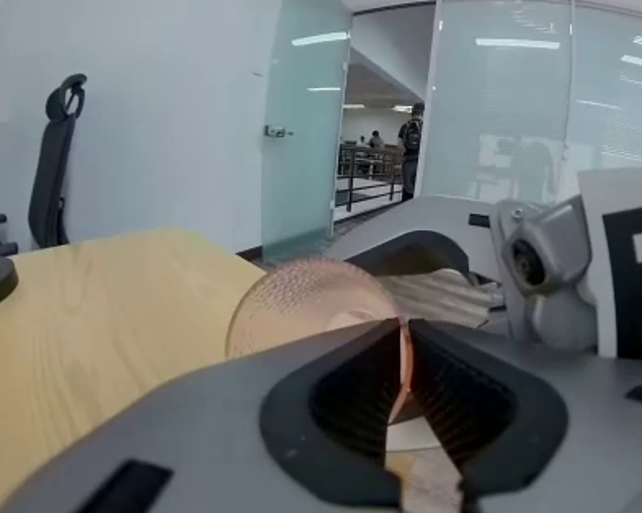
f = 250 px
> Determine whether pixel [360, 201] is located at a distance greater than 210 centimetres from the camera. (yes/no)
yes
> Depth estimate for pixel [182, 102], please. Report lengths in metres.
about 1.204 metres
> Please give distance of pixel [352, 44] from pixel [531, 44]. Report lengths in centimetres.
about 185.7 centimetres
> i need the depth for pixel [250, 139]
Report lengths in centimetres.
about 160.3 centimetres
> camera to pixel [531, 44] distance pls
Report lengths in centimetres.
about 88.4 centimetres
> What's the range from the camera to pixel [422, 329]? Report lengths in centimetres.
about 9.3 centimetres
